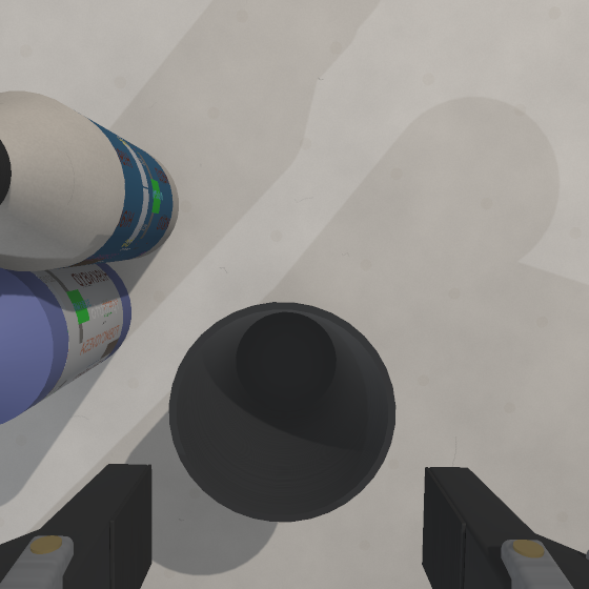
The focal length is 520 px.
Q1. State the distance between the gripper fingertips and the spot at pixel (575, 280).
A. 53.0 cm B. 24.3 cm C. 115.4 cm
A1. B

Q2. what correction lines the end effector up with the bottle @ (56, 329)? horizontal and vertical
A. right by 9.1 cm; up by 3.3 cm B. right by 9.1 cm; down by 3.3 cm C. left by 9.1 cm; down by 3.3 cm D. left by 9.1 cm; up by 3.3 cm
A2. D

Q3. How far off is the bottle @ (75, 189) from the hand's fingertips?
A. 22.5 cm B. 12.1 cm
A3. B

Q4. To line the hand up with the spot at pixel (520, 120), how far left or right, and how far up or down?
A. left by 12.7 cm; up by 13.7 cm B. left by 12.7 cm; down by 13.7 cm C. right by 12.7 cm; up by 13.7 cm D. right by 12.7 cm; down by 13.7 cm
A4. C

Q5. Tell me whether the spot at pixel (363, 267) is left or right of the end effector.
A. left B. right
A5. B

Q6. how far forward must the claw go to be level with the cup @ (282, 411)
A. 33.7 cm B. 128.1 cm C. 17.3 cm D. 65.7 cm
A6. C

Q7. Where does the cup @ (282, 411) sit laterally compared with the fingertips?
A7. left by 0.4 cm

